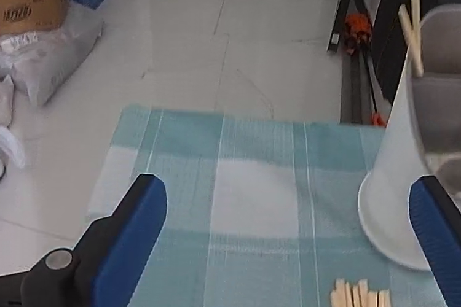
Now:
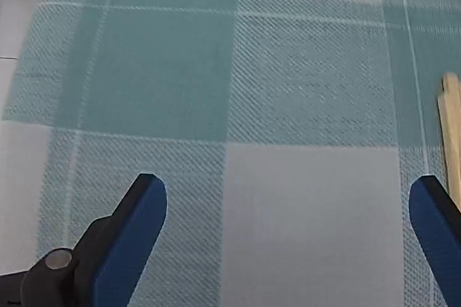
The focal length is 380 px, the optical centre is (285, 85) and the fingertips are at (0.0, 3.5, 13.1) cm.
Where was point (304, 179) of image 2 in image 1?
out of view
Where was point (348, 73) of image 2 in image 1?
[274, 281]
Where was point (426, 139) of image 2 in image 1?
out of view
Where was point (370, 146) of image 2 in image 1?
out of view
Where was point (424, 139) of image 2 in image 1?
out of view
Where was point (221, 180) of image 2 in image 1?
out of view
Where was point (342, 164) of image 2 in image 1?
out of view
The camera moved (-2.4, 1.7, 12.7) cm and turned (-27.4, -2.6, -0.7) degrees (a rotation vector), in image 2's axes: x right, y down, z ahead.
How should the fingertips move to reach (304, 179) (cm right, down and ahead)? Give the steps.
Match in image 1: out of view, so can't triangulate
Estimated depth ≈ 14.2 cm
Right of the camera = (x − centre x) × depth / focal length = (304 − 285) × 14.2 / 380 = 0.7 cm
Down from the camera = (y − centre y) × depth / focal length = (179 − 85) × 14.2 / 380 = 3.5 cm
From the fingertips = (right, down, depth) − fingertips = (0.7, 3.5, 14.2) − (0.0, 3.5, 13.1) = (0.7, 0.0, 1.1) cm
Would closing now pinch that exact spot? maybe
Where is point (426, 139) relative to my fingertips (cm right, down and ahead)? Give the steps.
Match in image 1: out of view, so can't triangulate
Estimated depth ≈ 15.4 cm
Right of the camera ≈ 6.0 cm
Down from the camera ≈ 2.3 cm
From the fingertips = (right, down, depth) − fingertips = (6.0, 2.3, 15.4) − (0.0, 3.5, 13.1) = (6.0, -1.2, 2.3) cm
Would closing now pinch that exact spot? no
